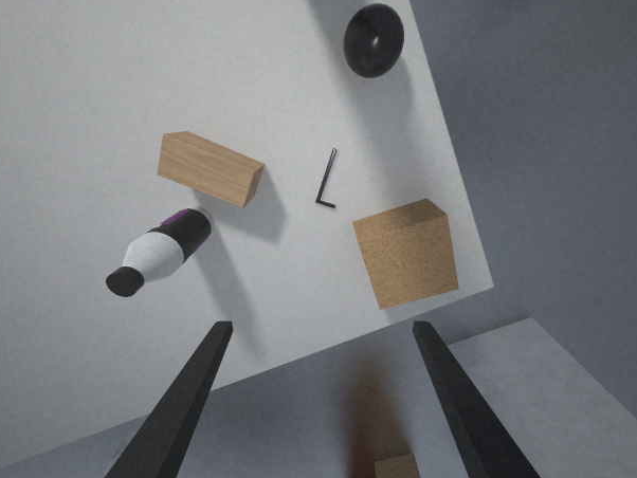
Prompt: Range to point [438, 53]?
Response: around 96.0 centimetres

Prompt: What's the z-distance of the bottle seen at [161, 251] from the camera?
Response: around 29.6 centimetres

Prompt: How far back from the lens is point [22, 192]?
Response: around 40.1 centimetres

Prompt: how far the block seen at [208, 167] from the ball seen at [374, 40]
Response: around 23.2 centimetres

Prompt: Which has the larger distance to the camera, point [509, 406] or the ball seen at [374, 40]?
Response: point [509, 406]

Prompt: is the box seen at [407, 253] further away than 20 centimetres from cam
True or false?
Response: true

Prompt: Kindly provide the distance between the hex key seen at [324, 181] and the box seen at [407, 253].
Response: around 15.9 centimetres

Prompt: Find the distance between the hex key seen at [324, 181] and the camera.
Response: around 37.6 centimetres

